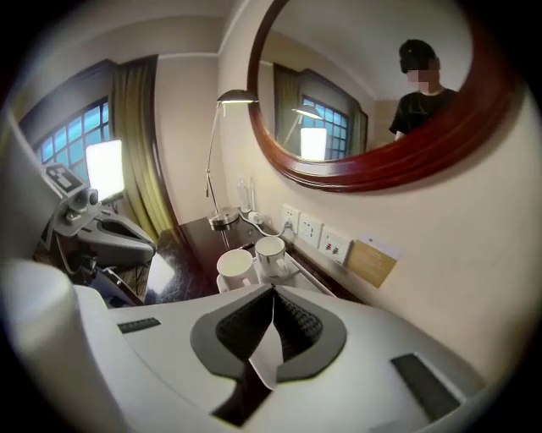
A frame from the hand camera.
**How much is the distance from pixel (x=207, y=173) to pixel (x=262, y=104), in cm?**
42.9

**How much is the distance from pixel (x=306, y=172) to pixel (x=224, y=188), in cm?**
112.5

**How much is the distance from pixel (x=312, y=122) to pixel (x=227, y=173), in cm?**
103.8

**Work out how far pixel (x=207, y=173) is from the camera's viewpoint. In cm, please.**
61.2

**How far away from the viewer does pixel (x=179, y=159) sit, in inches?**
36.7

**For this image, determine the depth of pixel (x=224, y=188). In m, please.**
1.253

